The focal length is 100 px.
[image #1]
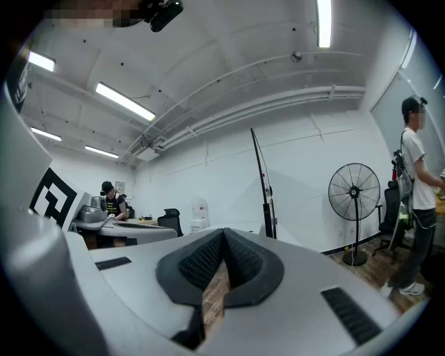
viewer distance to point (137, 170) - 14 feet
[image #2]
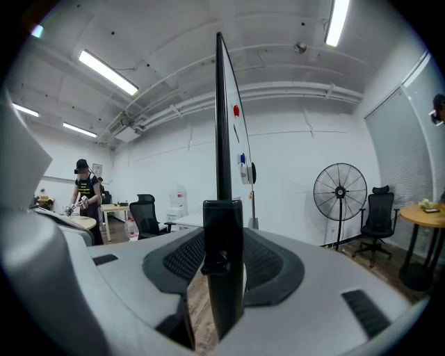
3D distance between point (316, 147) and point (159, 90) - 12 feet
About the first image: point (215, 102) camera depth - 7 feet
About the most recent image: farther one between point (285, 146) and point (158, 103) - point (158, 103)
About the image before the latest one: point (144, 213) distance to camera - 11 feet
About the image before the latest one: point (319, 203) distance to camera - 5 feet
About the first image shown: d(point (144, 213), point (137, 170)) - 8 feet
